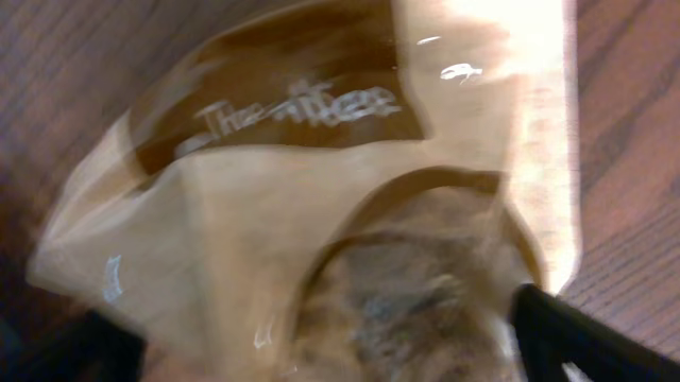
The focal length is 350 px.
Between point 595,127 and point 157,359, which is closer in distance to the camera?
point 595,127

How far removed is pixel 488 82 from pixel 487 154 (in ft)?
0.071

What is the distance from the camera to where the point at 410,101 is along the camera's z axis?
10.5 cm

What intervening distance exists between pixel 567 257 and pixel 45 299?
0.625 feet

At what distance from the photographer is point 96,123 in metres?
0.119

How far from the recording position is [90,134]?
0.120 metres

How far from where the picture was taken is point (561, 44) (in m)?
0.100

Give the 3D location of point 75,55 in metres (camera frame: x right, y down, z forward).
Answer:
(-0.089, -0.046, 0.116)

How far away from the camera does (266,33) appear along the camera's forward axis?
104mm

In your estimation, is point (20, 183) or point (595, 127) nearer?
point (595, 127)

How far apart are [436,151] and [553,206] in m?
0.041

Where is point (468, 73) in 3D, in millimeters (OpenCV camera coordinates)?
(40, -35, 104)

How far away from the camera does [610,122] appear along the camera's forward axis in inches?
4.03

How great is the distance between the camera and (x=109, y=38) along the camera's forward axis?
0.114 metres

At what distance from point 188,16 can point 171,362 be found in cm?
12.5

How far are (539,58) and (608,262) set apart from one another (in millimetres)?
68

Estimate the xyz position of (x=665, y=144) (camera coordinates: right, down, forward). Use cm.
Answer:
(9.8, -1.3, 10.2)

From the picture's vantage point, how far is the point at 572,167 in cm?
10.5

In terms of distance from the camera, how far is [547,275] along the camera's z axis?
4.38 inches

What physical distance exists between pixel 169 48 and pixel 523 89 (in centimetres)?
11.3
